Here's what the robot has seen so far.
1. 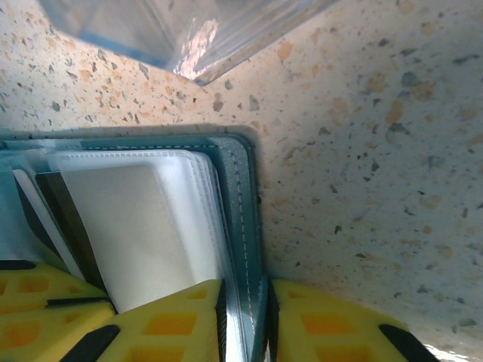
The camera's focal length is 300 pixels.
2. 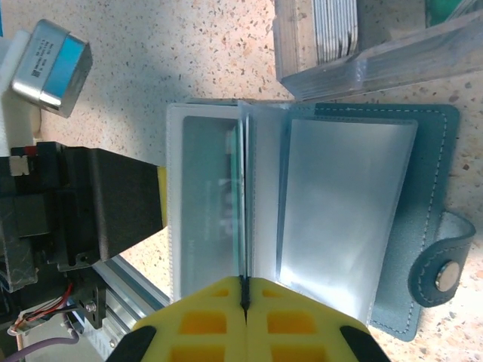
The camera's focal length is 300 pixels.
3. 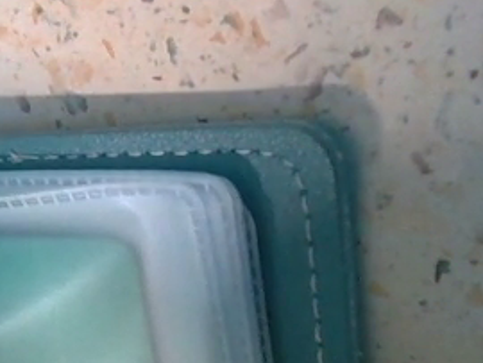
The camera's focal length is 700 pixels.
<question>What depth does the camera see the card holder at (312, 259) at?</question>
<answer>7.5 centimetres</answer>
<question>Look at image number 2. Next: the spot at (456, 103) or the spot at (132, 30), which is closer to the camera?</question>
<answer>the spot at (456, 103)</answer>
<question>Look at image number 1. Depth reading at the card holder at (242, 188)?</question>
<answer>7.9 centimetres</answer>
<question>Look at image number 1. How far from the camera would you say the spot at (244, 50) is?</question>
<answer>6.7 centimetres</answer>
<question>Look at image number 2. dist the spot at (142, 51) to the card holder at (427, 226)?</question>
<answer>23.1 centimetres</answer>
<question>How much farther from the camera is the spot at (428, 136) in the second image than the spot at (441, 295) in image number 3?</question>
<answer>4.5 centimetres</answer>
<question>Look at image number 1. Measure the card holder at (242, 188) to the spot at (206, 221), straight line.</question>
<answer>1.4 centimetres</answer>
